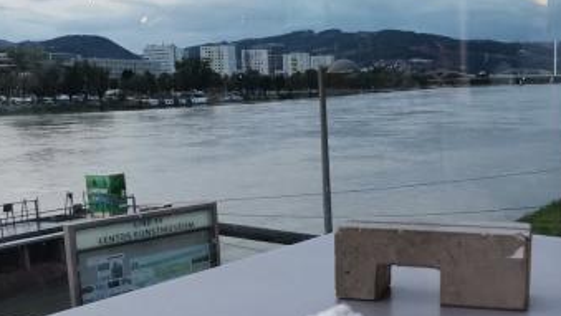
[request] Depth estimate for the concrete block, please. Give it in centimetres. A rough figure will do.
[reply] 65 cm
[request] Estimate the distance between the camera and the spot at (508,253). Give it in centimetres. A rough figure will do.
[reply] 64 cm
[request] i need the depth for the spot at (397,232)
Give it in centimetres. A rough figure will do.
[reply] 66 cm
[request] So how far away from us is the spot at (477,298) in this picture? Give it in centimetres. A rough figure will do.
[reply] 64 cm
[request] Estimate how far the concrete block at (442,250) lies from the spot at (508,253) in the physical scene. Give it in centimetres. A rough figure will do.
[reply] 4 cm
